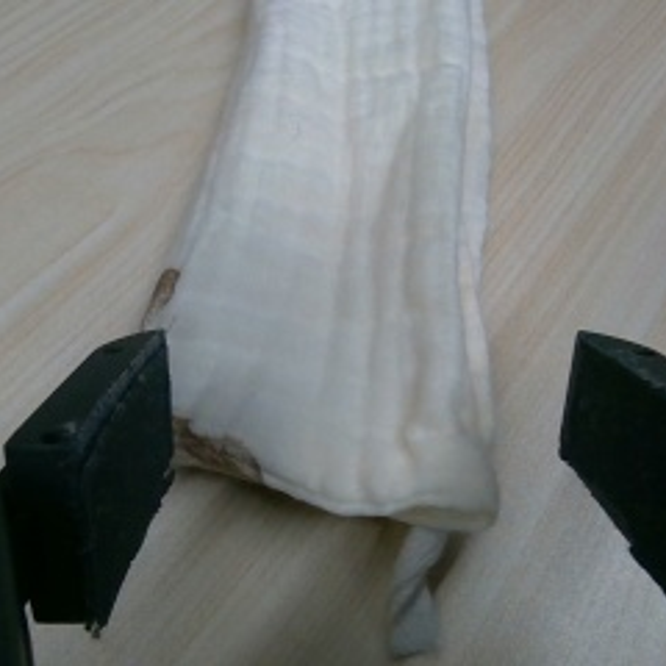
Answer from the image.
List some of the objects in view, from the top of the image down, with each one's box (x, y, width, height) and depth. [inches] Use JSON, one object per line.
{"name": "white cloth", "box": [147, 0, 350, 530], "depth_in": 5.6}
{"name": "white cloth", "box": [388, 527, 62, 131], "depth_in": 4.5}

